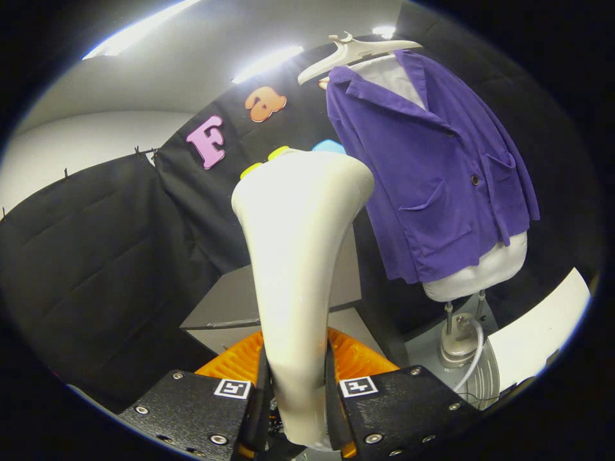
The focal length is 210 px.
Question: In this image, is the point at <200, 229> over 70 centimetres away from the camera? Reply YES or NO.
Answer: YES.

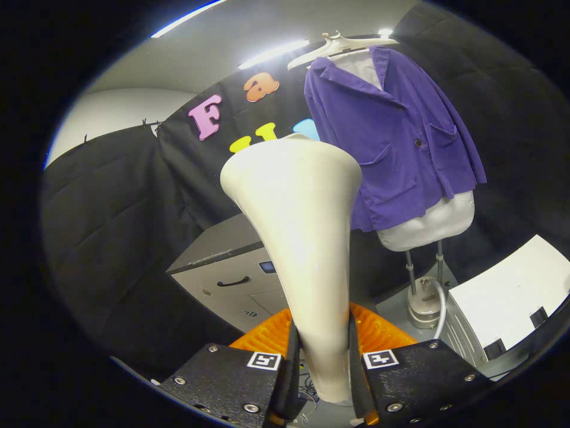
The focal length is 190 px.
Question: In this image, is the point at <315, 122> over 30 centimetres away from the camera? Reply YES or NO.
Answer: YES.

